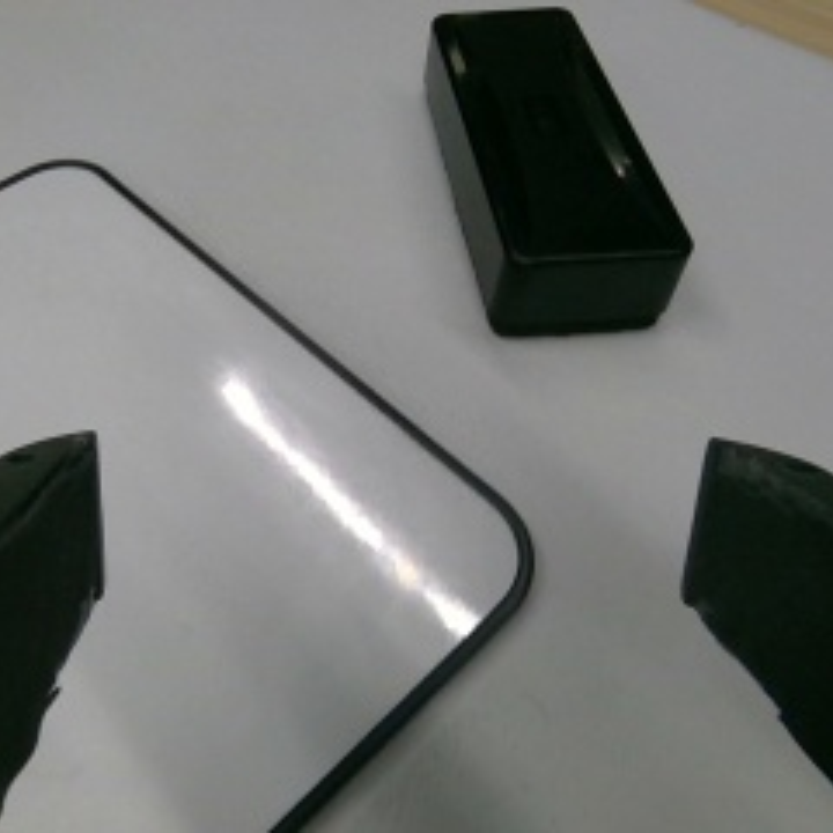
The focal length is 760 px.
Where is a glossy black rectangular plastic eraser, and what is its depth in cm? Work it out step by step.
Position in the image: (570, 223)
Edges: (457, 196), (640, 144)
Span in pixels = sqrt((640 - 457)^2 + (196 - 144)^2) = 190 px
Actual span: about 5.2 cm
Depth = focal length * actual span / span in pixels = 760 * 5.2 / 190 = 20.8 cm
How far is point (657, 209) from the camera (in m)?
0.197
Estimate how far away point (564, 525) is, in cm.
17.5
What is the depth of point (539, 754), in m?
0.147
